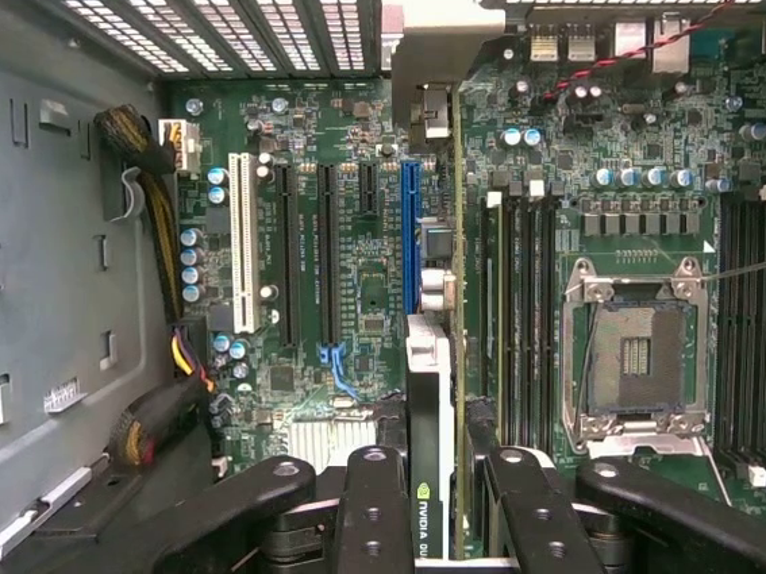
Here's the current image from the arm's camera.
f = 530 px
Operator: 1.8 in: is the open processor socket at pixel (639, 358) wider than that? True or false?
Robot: True.
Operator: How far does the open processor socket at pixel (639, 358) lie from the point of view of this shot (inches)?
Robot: Approximately 10.8 in.
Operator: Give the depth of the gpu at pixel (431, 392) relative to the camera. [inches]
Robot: Approximately 5.3 in.
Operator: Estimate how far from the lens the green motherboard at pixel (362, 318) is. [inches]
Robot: Approximately 10.6 in.
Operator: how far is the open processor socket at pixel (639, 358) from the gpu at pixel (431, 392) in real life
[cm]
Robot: Approximately 18.3 cm.
